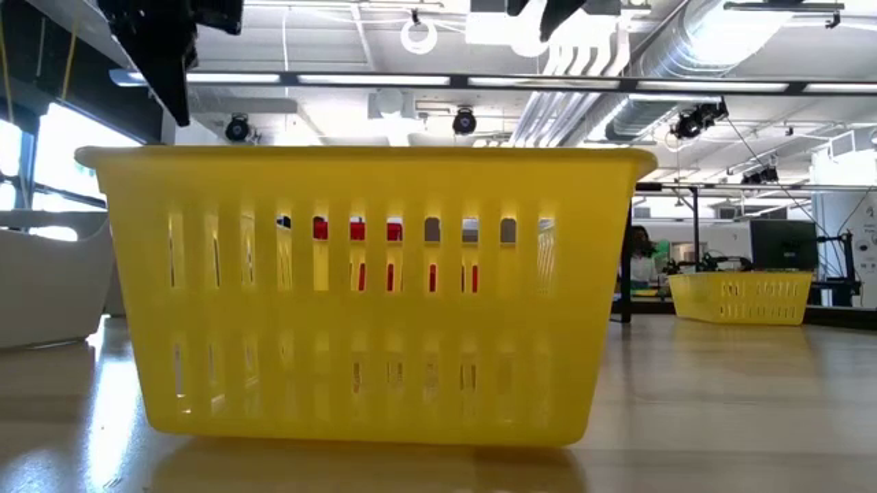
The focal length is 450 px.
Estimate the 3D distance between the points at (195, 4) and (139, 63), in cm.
7.7
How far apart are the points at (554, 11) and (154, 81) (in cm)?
35.8
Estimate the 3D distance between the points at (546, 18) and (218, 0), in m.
0.306
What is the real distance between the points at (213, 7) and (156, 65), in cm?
7.6
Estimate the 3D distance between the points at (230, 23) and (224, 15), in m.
0.021
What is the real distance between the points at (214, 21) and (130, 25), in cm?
7.3
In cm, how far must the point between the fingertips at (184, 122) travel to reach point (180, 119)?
1.5
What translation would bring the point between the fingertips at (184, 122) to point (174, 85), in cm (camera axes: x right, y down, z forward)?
0.6, -2.7, -2.6
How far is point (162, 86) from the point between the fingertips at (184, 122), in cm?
3.9
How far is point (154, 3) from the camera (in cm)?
34.5
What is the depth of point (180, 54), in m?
0.408
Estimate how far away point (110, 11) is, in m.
0.335
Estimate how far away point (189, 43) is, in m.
0.406
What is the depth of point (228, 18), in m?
0.429
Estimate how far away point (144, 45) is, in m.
0.393
